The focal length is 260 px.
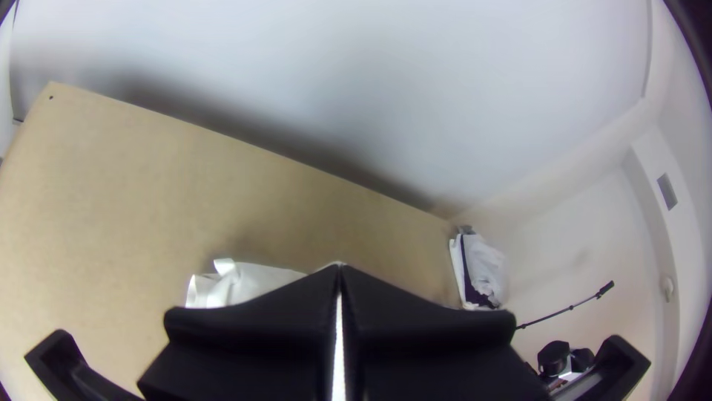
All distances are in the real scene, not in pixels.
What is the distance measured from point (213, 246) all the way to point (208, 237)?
0.037 ft

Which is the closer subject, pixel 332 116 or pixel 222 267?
pixel 222 267

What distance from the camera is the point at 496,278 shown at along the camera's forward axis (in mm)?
585

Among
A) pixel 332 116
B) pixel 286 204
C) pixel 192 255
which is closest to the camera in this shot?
pixel 192 255

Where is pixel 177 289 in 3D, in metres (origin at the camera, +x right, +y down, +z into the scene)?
(-0.150, 0.078, 0.195)

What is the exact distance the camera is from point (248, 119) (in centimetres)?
53.3

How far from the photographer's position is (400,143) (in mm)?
684

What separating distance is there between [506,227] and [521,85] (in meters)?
1.315

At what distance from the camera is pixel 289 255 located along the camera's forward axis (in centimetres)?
30.5

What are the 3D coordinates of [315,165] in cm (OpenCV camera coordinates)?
(-6.5, -11.5, 72.3)

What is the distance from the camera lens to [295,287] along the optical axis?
7.2 cm

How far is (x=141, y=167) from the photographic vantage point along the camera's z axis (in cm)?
21.2

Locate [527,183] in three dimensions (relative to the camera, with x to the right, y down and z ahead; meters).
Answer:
(0.904, -0.107, 0.976)

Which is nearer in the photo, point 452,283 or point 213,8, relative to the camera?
point 213,8

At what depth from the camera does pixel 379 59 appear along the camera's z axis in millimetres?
439

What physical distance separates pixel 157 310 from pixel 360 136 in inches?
22.90

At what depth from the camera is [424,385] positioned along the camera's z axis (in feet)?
0.107

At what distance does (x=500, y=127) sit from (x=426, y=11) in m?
0.464

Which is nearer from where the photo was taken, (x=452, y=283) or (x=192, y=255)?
(x=192, y=255)

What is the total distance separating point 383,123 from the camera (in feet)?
1.989

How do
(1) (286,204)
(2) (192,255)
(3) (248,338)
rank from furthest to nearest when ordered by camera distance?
(1) (286,204) > (2) (192,255) > (3) (248,338)

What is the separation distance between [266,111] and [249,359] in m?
0.558

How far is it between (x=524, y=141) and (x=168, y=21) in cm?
104.7
